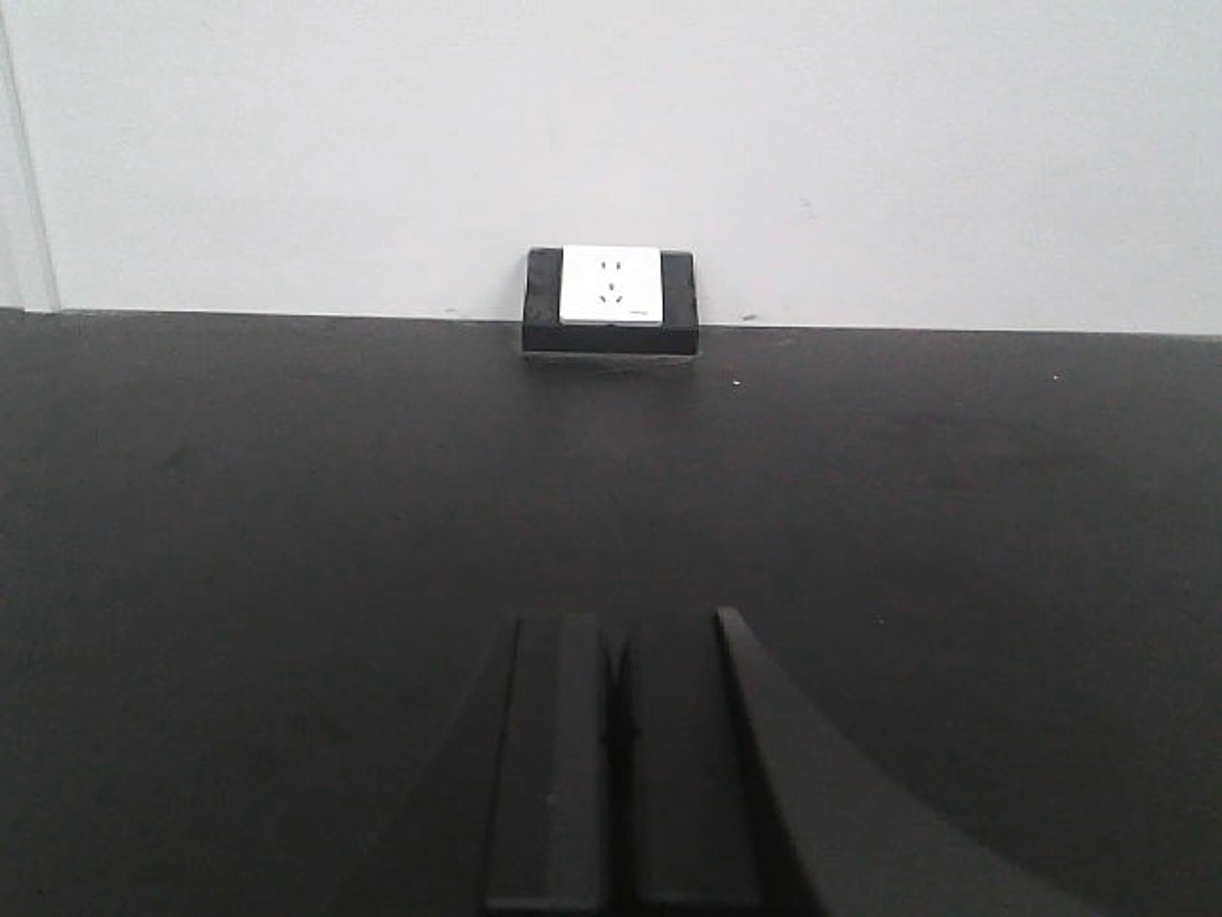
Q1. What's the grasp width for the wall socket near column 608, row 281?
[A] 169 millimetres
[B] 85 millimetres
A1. B

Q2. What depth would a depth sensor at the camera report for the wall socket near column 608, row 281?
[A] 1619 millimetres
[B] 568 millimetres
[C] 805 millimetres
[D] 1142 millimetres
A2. C

